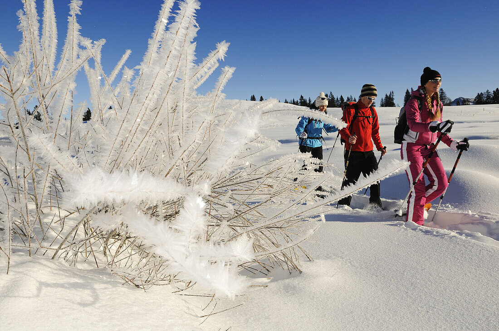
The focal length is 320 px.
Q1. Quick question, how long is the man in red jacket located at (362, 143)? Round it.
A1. 1.5 m

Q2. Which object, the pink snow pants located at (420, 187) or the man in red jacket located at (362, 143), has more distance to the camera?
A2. the man in red jacket

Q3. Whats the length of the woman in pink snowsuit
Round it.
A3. 1.7 m

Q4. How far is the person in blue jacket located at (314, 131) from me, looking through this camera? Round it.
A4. 4.8 m

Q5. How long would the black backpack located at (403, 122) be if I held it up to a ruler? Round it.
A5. 0.6 m

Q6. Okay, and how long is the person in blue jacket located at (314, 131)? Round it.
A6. 1.4 m

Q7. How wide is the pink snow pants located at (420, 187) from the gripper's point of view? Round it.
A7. 0.4 m

